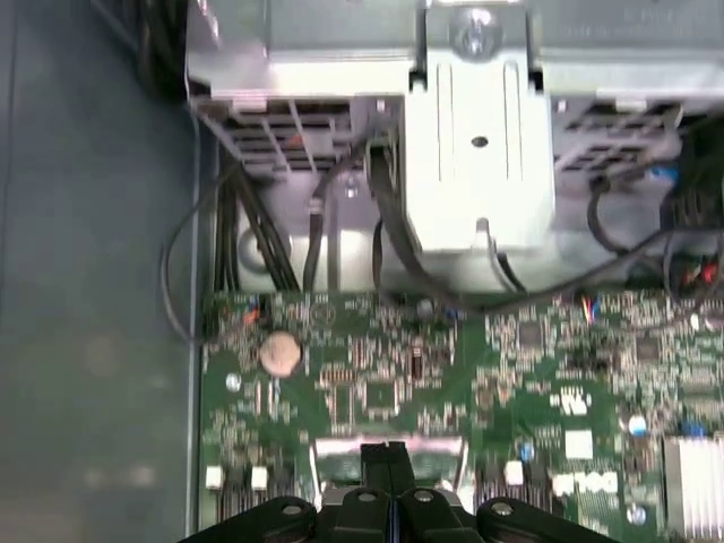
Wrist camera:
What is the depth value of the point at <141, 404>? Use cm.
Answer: I'd estimate 16.9 centimetres.
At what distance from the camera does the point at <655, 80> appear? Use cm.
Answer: Around 14.9 centimetres.
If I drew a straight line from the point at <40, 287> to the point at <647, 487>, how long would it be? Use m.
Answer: Somewhere around 0.263 metres.
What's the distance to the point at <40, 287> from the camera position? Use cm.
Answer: Roughly 11.7 centimetres.
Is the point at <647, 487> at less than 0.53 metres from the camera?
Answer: Yes.
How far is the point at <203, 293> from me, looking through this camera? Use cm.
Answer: It's roughly 22.6 centimetres from the lens.
